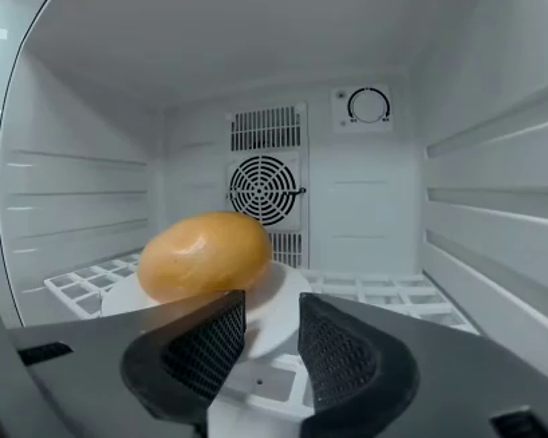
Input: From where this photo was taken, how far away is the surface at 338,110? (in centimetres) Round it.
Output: 20
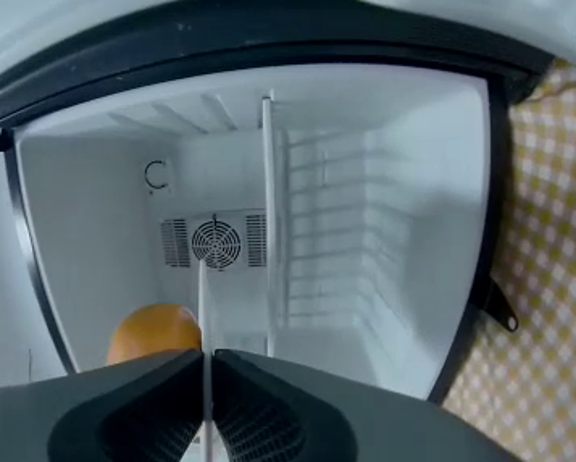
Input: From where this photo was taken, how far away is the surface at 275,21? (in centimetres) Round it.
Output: 9
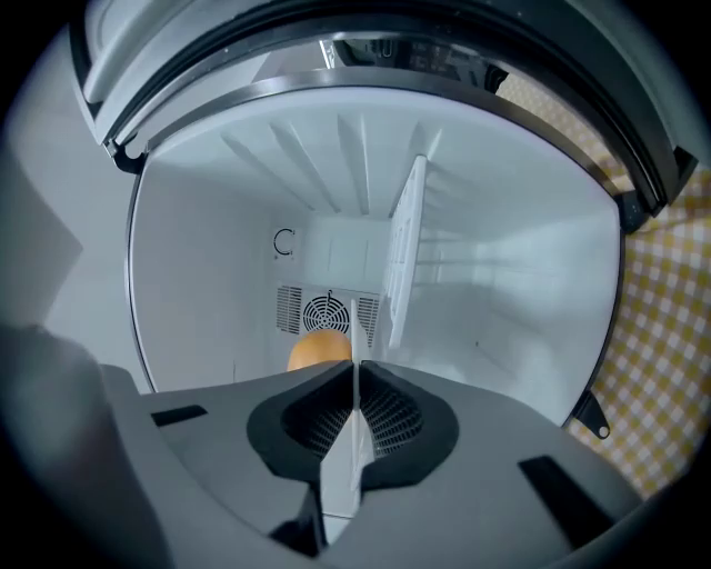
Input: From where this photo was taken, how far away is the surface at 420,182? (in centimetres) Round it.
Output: 9
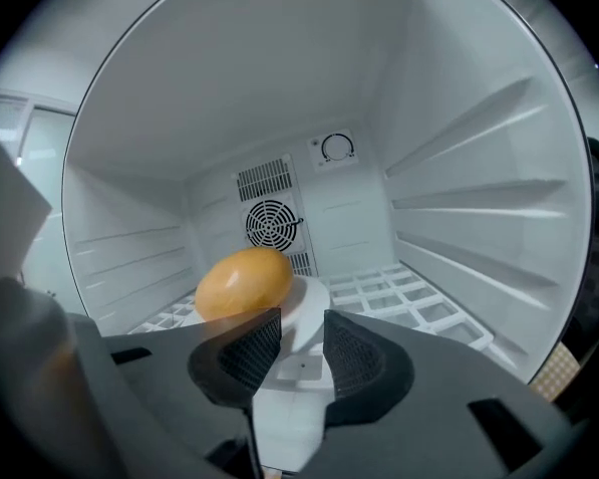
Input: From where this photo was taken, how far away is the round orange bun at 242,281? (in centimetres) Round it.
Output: 12
